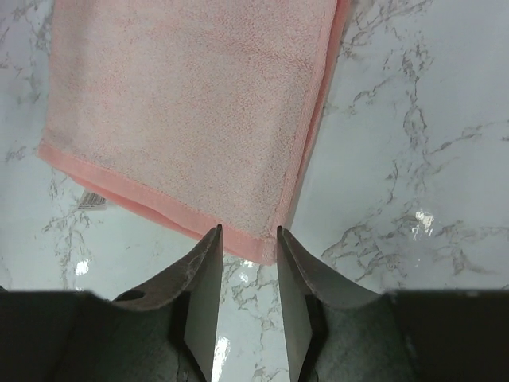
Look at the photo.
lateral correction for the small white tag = left by 14.3 centimetres
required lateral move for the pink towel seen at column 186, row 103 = left
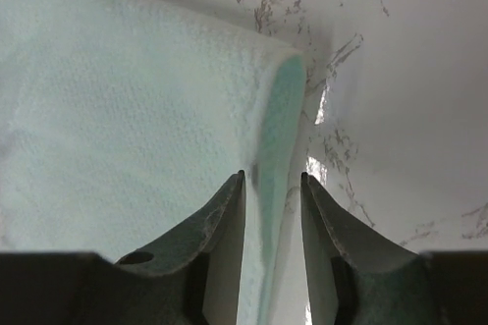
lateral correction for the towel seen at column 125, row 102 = left by 7.8 centimetres
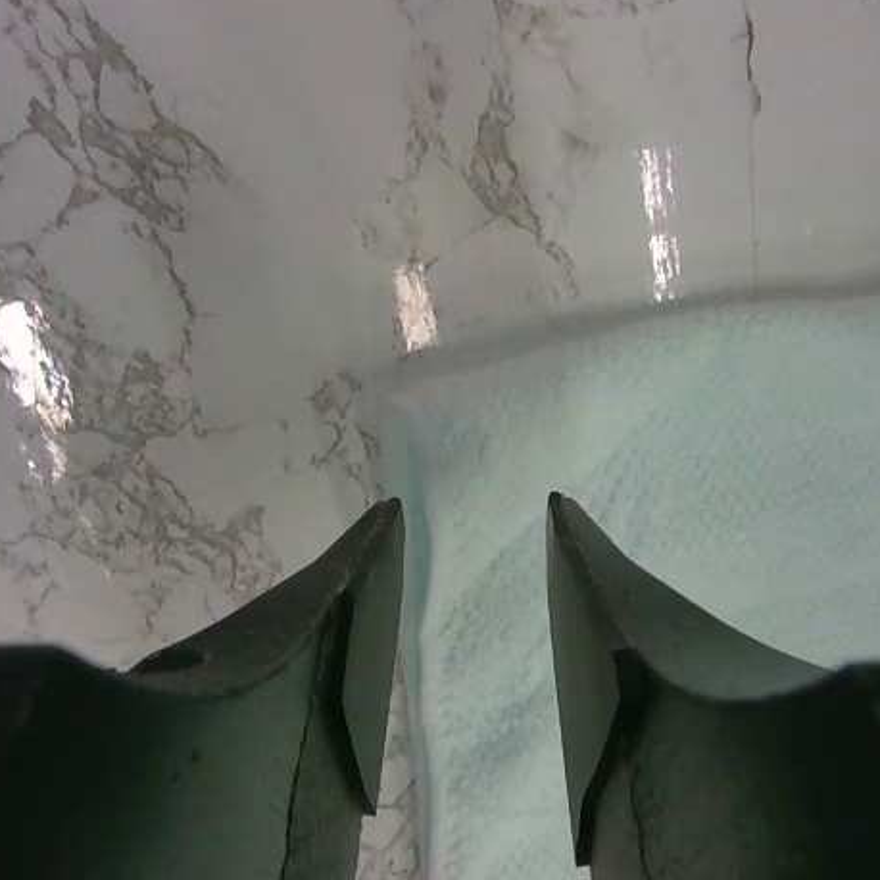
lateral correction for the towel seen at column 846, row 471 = right by 11.5 centimetres
